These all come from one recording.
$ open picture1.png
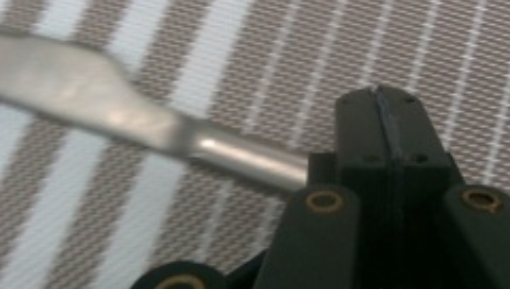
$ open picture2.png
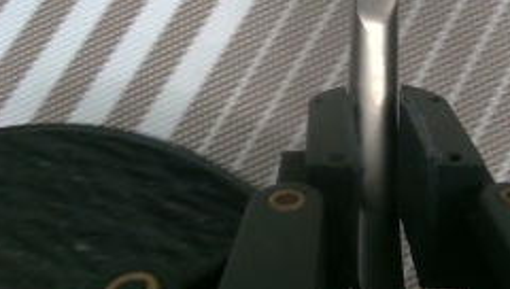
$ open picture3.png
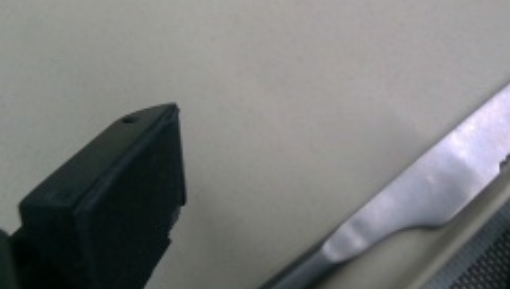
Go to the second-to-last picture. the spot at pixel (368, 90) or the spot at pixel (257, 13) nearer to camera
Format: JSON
{"value": "spot at pixel (368, 90)"}
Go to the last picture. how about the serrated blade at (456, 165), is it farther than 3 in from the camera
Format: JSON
{"value": true}
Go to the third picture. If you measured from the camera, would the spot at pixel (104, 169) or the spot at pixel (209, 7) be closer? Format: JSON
{"value": "spot at pixel (104, 169)"}
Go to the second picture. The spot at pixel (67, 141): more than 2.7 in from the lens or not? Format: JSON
{"value": true}
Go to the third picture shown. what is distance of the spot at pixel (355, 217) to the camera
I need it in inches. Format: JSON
{"value_in": 6.0}
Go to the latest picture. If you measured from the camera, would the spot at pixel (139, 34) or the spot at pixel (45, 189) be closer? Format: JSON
{"value": "spot at pixel (45, 189)"}
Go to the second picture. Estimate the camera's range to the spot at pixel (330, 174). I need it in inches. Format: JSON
{"value_in": 3.0}
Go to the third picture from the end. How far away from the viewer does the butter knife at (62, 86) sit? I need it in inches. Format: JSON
{"value_in": 5.3}
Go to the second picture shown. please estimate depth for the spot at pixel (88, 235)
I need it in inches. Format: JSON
{"value_in": 5.8}
